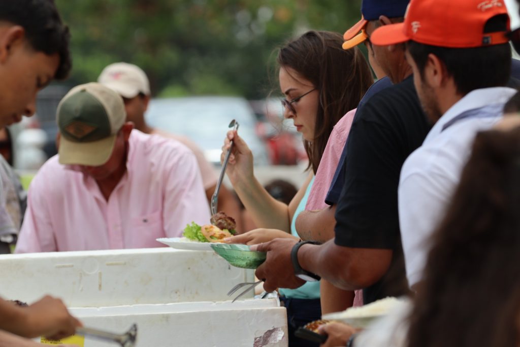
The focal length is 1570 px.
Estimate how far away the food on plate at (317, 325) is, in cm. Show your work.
Opposite edges: (305, 328), (328, 320)
Actual size ≈ 6.4 cm
Apparent size = √((328 − 305)² + (328 − 320)²) = 24 px
Depth = focal length × actual size ÷ apparent size = 1570 × 6.4 ÷ 24 = 418.7 cm
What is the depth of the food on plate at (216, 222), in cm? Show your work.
Opposite edges: (183, 236), (235, 221)
Actual size ≈ 22.9 cm
Apparent size = √((235 − 183)² + (236 − 221)²) = 54 px
Depth = focal length × actual size ÷ apparent size = 1570 × 22.9 ÷ 54 = 665.8 cm
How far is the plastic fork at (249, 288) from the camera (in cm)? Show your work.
Opposite edges: (231, 301), (261, 281)
Actual size ≈ 13.0 cm
Apparent size = √((261 − 231)² + (301 − 281)²) = 36 px
Depth = focal length × actual size ÷ apparent size = 1570 × 13.0 ÷ 36 = 566.9 cm
